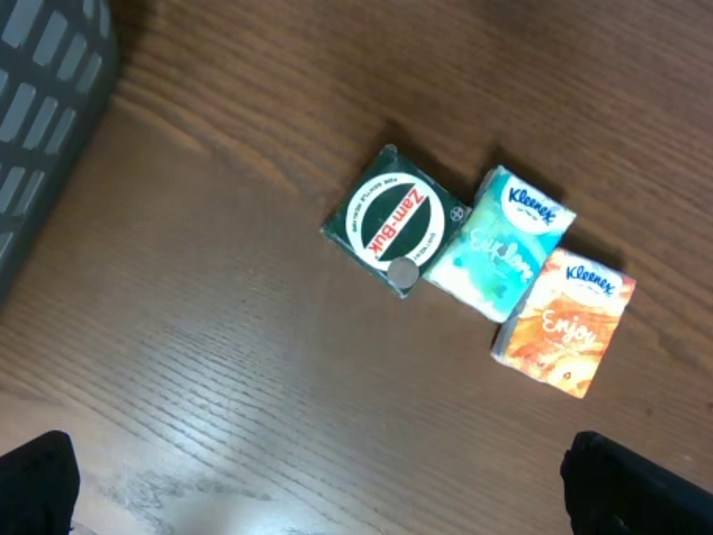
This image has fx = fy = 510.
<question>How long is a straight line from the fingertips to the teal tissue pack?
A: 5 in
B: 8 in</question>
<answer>B</answer>
